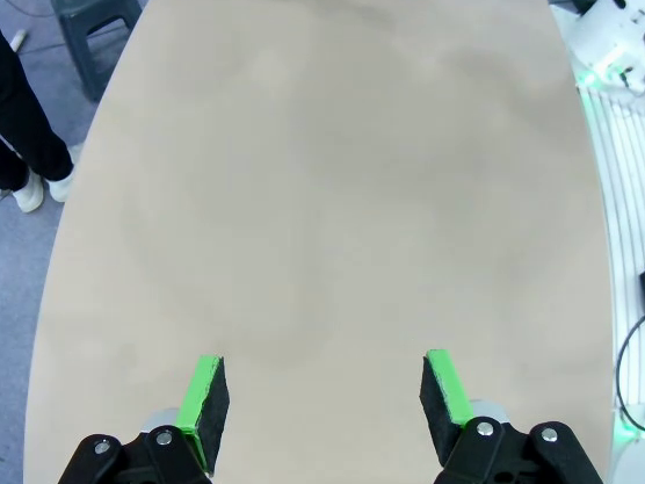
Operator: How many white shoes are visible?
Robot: Two white shoes
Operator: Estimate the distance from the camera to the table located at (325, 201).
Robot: 399 millimeters
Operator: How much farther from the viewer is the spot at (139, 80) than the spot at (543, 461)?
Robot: 347 millimeters
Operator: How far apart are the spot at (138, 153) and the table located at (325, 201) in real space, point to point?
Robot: 198 millimeters
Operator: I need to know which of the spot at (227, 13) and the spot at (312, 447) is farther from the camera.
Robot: the spot at (227, 13)
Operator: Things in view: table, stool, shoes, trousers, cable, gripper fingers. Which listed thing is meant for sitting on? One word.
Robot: Stool
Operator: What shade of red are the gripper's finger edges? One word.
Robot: Green
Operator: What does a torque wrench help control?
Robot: How tightly a bolt is fastened
